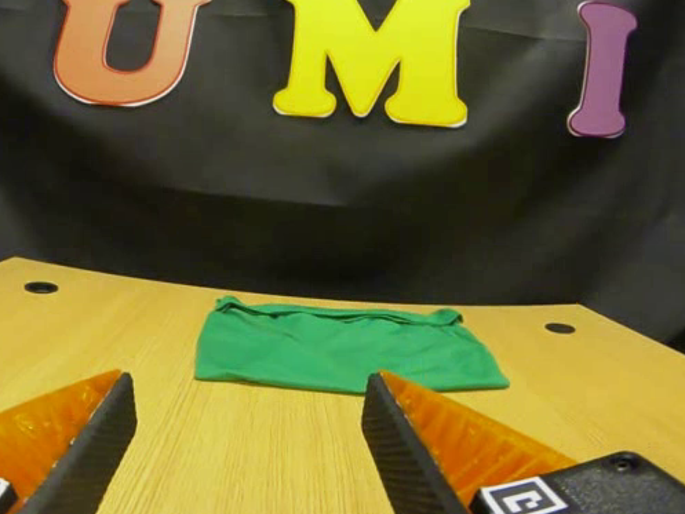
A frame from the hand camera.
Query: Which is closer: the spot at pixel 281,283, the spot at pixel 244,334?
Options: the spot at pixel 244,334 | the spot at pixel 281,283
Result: the spot at pixel 244,334
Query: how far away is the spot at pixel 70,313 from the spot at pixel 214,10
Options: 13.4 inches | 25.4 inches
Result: 25.4 inches
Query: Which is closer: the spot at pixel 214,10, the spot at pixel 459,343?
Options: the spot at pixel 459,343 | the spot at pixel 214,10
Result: the spot at pixel 459,343
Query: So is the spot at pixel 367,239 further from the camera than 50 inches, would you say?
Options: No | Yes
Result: No
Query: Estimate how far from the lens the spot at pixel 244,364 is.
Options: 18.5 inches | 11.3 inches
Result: 18.5 inches
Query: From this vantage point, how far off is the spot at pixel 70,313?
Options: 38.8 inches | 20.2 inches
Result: 20.2 inches
